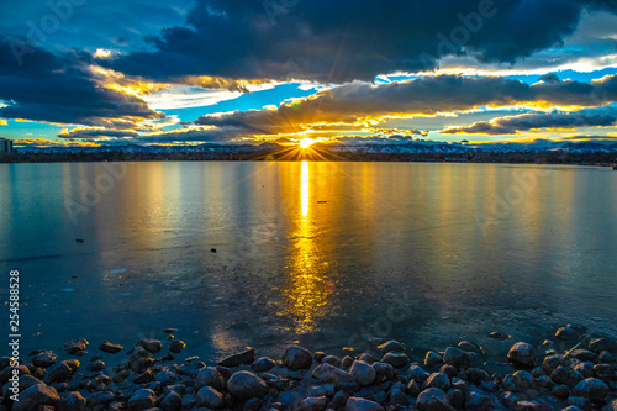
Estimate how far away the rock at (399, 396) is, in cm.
600.4
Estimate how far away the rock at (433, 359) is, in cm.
699.2
